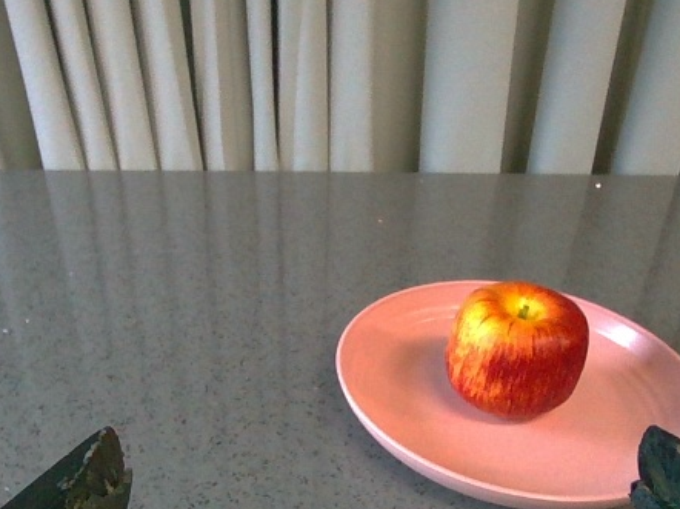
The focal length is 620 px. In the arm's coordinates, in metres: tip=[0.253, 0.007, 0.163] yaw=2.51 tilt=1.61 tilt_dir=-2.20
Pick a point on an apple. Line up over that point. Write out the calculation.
Apple: at (516, 351)
Going straight down, the gripper lands: below the image
Gap right in the image ≈ 0.090 m
Gap up in the image ≈ 0.170 m
Image right, in the arm's axes = (cos(yaw), sin(yaw)) = (cos(2.51), sin(2.51)) = (-0.807, 0.590)
Image up, in the arm's axes = (-sin(yaw), cos(yaw)) = (-0.590, -0.807)
Move = gap right × image right + gap up × image up = 0.090 × (-0.807, 0.590) + 0.170 × (-0.590, -0.807) = (-0.173, -0.084) m
New position = tip + move = (0.253, 0.007) + (-0.173, -0.084) = (0.080, -0.077) m
Length of the move = √((-0.173)² + (-0.084)²) = 0.192 m
Already lined up (within 0.02 m)? 0.192 ≥ 0.02, so no
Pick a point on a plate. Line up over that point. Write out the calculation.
Plate: at (594, 454)
Going straight down, the gripper lands: below the image
Gap right in the image ≈ 0.134 m
Gap up in the image ≈ 0.157 m
Image right, in the arm's axes = (cos(yaw), sin(yaw)) = (cos(2.51), sin(2.51)) = (-0.807, 0.590)
Image up, in the arm's axes = (-sin(yaw), cos(yaw)) = (-0.590, -0.807)
Move = gap right × image right + gap up × image up = 0.134 × (-0.807, 0.590) + 0.157 × (-0.590, -0.807) = (-0.201, -0.048) m
New position = tip + move = (0.253, 0.007) + (-0.201, -0.048) = (0.052, -0.041) m
Length of the move = √((-0.201)² + (-0.048)²) = 0.207 m
Already lined up (within 0.02 m)? 0.207 ≥ 0.02, so no
